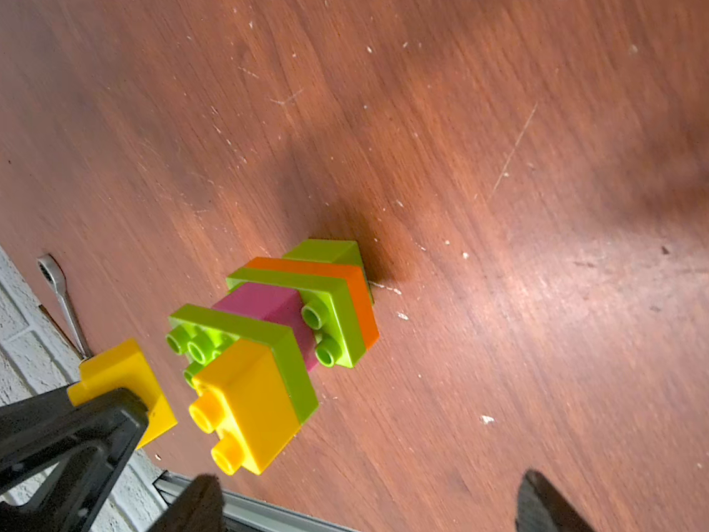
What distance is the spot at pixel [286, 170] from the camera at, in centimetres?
About 18.5 centimetres.
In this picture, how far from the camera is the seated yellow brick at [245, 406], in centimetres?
About 12.5 centimetres.
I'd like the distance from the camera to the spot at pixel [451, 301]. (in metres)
About 0.162 metres.
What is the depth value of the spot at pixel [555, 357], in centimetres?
About 14.6 centimetres.
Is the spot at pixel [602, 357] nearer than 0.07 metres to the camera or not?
No.
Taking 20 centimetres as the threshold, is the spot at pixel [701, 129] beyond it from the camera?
No.
